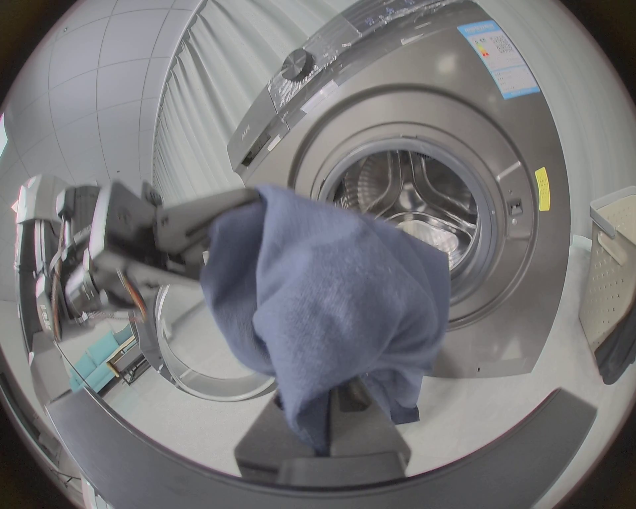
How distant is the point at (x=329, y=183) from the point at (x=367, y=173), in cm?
Somewhere around 30.8 centimetres.

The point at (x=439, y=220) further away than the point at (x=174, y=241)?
Yes

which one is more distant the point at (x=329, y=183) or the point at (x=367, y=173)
It's the point at (x=367, y=173).

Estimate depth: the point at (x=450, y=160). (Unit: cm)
It's about 17.5 centimetres away.

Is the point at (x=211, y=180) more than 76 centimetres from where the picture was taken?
Yes

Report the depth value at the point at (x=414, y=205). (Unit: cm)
I'd say 48.8 centimetres.

